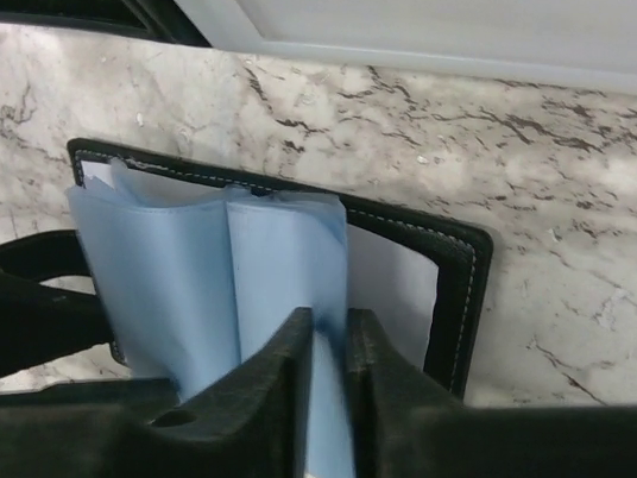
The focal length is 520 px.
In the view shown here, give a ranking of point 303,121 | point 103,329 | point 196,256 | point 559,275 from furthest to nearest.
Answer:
point 103,329 → point 196,256 → point 303,121 → point 559,275

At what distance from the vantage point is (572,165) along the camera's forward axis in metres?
0.115

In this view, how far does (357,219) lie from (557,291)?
0.057 m

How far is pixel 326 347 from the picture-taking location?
0.503 ft

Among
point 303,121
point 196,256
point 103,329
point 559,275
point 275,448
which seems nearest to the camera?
point 275,448

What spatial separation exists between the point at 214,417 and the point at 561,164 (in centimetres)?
9.3

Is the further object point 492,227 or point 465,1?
point 492,227

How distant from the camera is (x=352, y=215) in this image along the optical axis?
5.85 inches

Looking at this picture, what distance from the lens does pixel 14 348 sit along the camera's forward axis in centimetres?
18.9

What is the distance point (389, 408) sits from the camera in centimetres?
7.5

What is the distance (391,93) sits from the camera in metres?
0.132

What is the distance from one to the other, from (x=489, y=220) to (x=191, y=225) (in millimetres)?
91

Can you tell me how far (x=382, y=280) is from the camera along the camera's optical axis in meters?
0.149

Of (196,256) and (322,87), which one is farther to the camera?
(196,256)

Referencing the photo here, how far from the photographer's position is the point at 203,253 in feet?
0.556

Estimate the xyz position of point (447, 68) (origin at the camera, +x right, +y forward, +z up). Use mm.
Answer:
(24, 93, 31)

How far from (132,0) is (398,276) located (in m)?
0.093

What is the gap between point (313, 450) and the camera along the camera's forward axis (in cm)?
17.2

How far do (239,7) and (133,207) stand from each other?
0.089 m

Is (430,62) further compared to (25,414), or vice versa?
(430,62)

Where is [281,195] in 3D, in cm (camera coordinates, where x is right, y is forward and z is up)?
(-1.1, 15.9, 1.3)

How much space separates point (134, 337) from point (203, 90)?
90 millimetres

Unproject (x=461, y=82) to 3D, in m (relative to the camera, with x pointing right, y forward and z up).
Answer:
(0.034, 0.122, 0.037)
